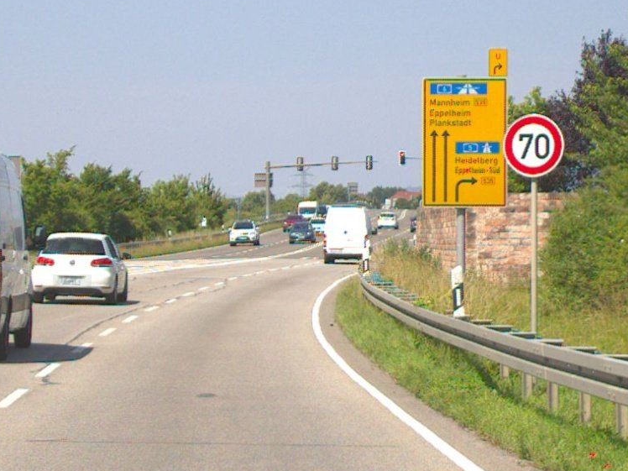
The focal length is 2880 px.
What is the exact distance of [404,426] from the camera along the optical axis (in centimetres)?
2446

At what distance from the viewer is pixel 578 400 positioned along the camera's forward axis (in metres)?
25.7

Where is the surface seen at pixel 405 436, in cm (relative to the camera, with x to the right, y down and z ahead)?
(72, 159, 2279)

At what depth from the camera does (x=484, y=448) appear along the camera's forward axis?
71.1 ft

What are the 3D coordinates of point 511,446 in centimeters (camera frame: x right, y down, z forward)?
(154, 163, 2238)

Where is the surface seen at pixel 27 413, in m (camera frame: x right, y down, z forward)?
(-2.51, 1.55, 25.13)

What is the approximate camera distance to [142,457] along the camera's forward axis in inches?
794

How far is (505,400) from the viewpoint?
2753 cm

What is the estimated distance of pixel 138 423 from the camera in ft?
78.9

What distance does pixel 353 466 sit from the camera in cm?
1962

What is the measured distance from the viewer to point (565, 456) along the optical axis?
20327mm

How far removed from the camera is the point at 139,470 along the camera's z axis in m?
19.1
